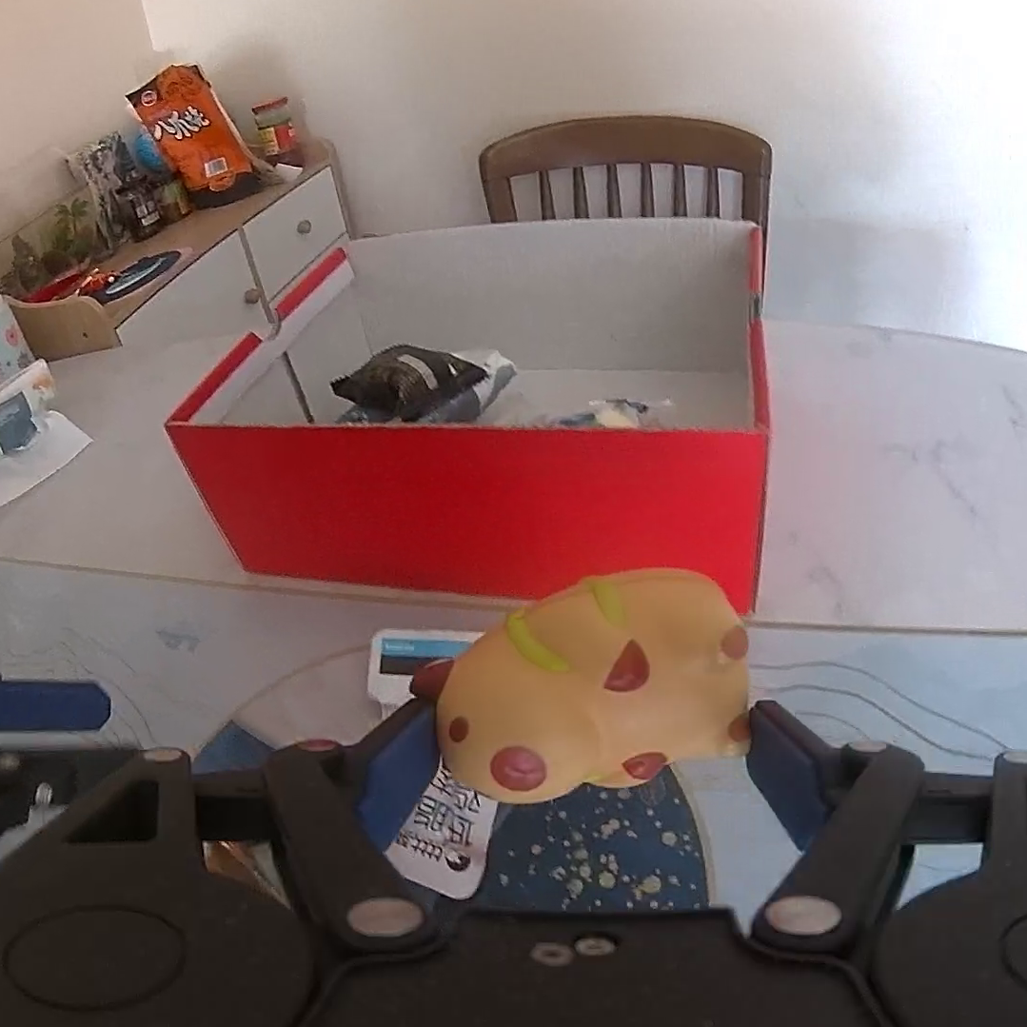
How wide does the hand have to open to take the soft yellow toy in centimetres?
4 centimeters.
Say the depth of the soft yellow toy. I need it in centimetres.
13 centimeters.
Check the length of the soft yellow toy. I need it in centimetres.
6 centimeters.
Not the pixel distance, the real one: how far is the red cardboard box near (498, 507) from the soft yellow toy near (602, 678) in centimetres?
18 centimeters.
